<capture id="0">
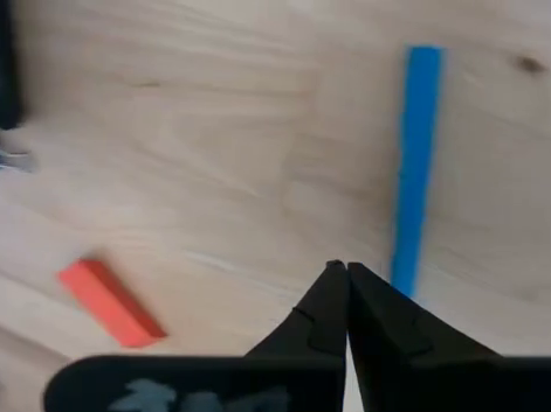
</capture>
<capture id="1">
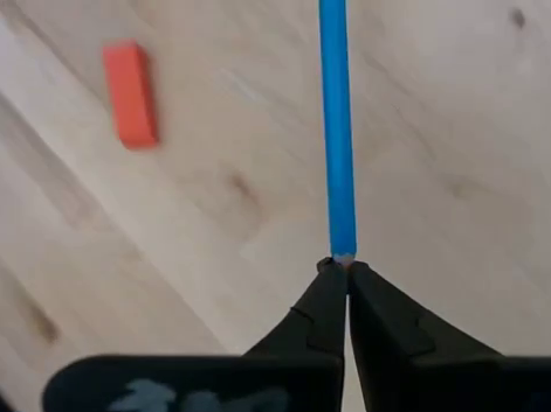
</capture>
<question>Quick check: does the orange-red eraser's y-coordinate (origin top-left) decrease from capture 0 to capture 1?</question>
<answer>yes</answer>
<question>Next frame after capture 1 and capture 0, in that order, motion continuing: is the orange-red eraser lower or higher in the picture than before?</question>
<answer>lower</answer>
